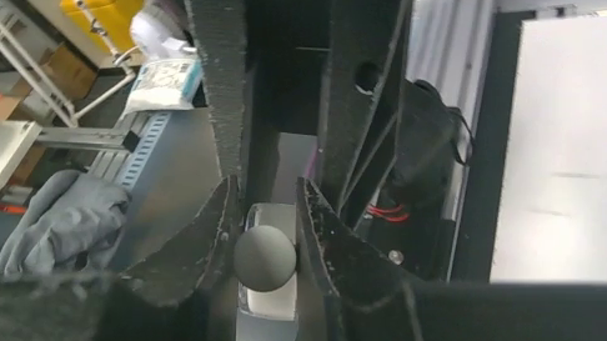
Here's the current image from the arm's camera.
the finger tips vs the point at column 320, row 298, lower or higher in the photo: Higher.
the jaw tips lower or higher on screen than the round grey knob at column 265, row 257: Higher.
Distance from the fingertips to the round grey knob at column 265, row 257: 1.5 inches.
